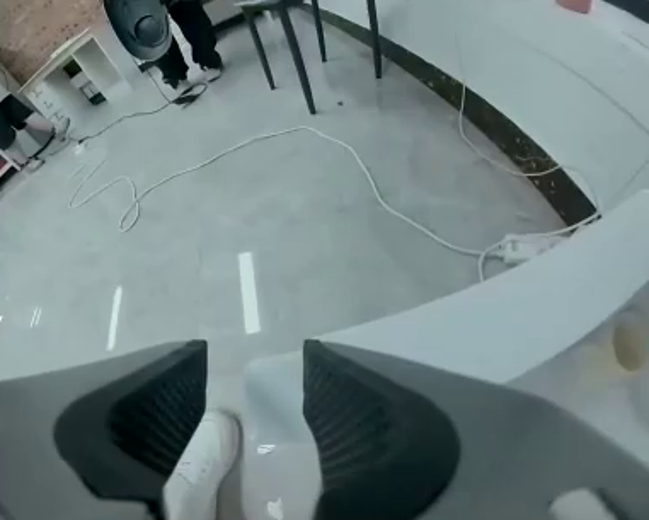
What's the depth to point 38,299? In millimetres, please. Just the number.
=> 654
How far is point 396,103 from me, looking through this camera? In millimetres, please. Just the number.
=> 802
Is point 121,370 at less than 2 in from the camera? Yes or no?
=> no
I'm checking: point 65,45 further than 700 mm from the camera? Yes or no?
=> yes
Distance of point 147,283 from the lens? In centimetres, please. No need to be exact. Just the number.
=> 62
